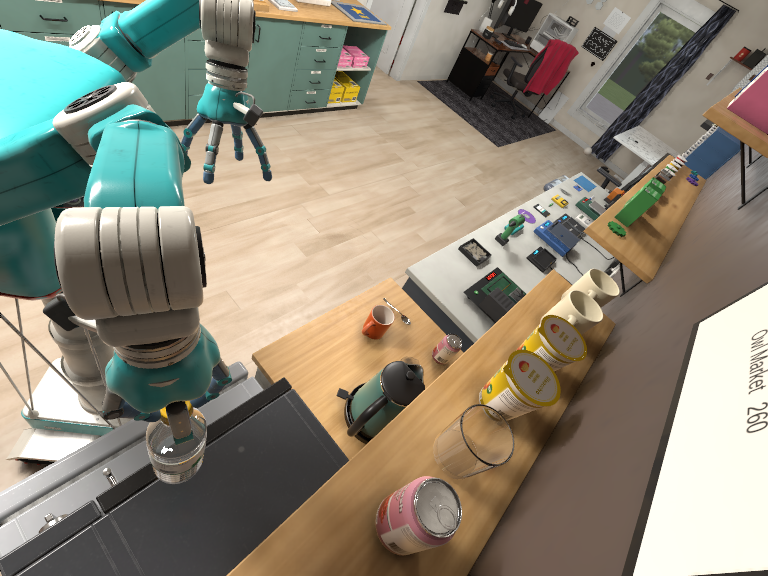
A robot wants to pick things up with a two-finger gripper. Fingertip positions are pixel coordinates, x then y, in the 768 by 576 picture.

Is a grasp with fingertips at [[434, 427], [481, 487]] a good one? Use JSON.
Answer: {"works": false, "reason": "slips"}

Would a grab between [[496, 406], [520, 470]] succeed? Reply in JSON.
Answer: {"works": false, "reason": "slips"}

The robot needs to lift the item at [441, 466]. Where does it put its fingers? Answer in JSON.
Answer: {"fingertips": [[457, 410], [495, 473]]}

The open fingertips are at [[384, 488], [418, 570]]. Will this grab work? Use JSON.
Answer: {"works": false, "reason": "slips"}

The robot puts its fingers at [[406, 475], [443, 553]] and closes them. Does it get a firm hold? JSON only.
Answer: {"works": true}

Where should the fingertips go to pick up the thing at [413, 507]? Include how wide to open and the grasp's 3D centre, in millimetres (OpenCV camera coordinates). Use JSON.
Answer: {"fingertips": [[407, 472], [439, 559]], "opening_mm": 87, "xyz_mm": [42, 246, 415]}

